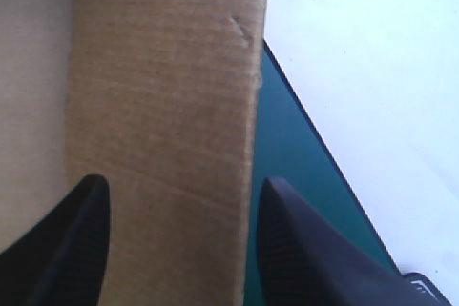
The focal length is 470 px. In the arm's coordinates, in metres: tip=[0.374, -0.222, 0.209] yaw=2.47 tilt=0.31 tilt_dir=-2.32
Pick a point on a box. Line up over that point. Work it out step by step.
Box: at (49, 55)
Going straight down, the gripper lands at: (173, 132)
Offset right in the image ≈ -0.065 m
Offset up in the image ≈ 0.039 m
Image right, in the arm's axes = (cos(yaw), sin(yaw)) = (cos(2.47), sin(2.47)) = (-0.783, 0.622)
Image up, in the arm's axes = (-sin(yaw), cos(yaw)) = (-0.622, -0.783)
Move = offset right · image right + offset up · image up = -0.065 · (-0.783, 0.622) + 0.039 · (-0.622, -0.783) = (0.027, -0.071) m
New position = tip + move = (0.374, -0.222) + (0.027, -0.071) = (0.401, -0.293) m
Length of the move = √(0.027² + (-0.071)²) = 0.076 m
Already lined up (within 0.02 m)? 0.076 ≥ 0.02, so no
